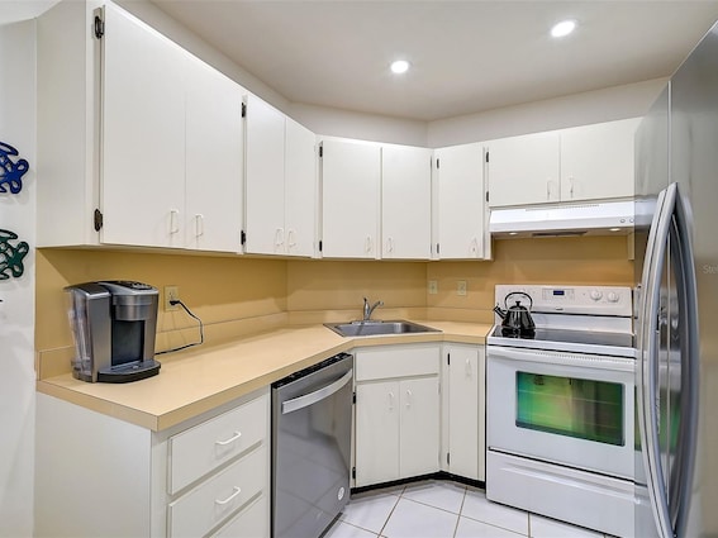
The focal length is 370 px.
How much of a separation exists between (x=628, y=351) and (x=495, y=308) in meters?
0.80

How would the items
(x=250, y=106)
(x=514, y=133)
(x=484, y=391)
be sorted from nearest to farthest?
(x=250, y=106) < (x=484, y=391) < (x=514, y=133)

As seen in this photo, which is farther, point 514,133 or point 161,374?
point 514,133

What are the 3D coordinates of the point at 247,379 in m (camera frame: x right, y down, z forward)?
(-0.40, 0.39, 1.30)

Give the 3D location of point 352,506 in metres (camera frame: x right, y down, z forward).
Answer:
(-0.04, 1.33, 2.05)

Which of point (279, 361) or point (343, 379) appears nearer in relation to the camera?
point (279, 361)

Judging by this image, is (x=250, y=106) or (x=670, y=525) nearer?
(x=670, y=525)

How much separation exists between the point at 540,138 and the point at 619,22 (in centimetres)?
66

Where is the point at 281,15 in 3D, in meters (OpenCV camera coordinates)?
(-0.37, -1.21, 1.74)

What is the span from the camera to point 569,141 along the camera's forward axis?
7.56 ft

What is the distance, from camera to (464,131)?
2877mm

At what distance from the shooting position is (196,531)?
1.09 m

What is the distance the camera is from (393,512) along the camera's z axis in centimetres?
202

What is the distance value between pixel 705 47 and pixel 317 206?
1798 millimetres

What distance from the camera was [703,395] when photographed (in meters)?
0.81

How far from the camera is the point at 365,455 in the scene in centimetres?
210

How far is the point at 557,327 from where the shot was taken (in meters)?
2.50

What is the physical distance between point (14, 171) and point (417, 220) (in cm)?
210

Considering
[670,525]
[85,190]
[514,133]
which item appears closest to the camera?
[670,525]

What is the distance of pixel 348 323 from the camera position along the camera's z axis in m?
2.69

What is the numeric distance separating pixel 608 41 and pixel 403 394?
221 centimetres

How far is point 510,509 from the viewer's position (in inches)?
81.8

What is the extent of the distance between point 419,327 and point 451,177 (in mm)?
1051
